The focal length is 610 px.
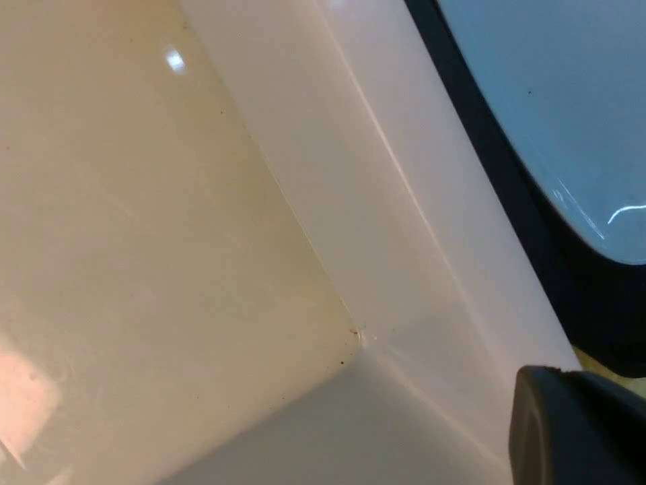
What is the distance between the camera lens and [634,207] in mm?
302

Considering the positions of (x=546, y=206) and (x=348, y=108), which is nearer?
(x=348, y=108)

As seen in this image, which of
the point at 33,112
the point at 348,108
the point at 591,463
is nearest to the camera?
the point at 591,463

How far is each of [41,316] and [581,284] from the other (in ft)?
0.830

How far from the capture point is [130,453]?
0.276 m

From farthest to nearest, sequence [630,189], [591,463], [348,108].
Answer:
[630,189], [348,108], [591,463]

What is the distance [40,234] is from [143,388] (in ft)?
0.262

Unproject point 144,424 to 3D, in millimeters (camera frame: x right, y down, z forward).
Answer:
(-81, 82, 276)

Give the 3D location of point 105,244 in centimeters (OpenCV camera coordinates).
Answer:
(-9.1, 0.1, 25.9)

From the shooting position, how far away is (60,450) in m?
0.271

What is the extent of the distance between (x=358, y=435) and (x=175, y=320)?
0.094m

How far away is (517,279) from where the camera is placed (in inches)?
5.46

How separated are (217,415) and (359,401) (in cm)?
6.7

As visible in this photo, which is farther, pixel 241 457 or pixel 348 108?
pixel 241 457

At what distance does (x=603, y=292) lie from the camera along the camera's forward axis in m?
0.307

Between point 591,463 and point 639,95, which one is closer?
point 591,463

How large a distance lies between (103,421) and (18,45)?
6.37 inches

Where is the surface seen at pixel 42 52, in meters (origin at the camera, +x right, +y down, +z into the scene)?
(-0.112, -0.076, 0.248)

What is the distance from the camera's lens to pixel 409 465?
0.220 metres

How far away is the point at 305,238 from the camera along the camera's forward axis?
0.918 feet

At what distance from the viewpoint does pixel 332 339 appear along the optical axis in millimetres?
286

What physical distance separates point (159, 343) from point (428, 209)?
0.578 ft

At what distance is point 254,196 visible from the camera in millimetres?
271
